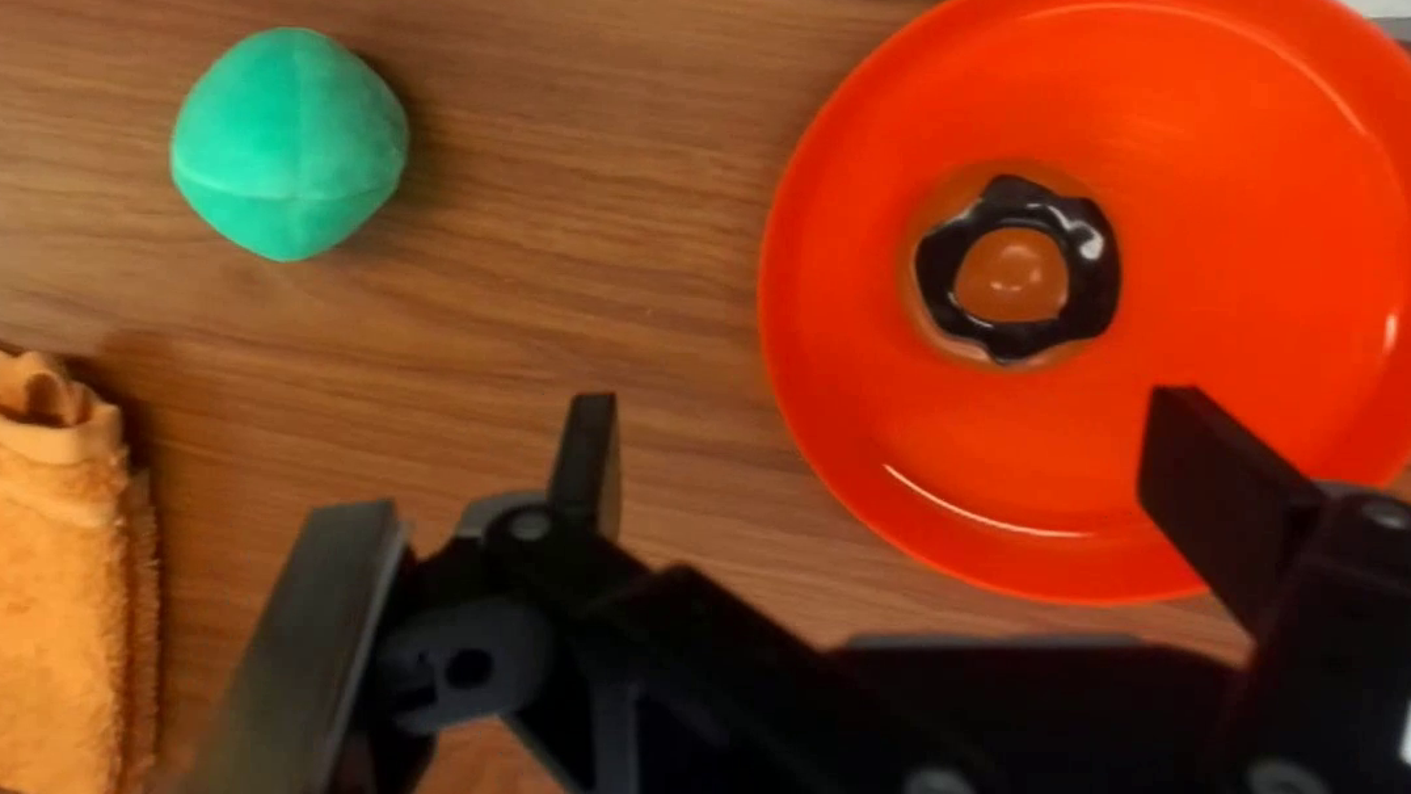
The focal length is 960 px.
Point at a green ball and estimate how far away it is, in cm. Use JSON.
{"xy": [291, 145], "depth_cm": 25.1}
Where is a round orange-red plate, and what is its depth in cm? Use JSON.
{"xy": [1283, 257], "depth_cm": 26.5}
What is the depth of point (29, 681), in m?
0.352
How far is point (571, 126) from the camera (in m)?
0.292
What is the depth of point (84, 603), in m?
0.336
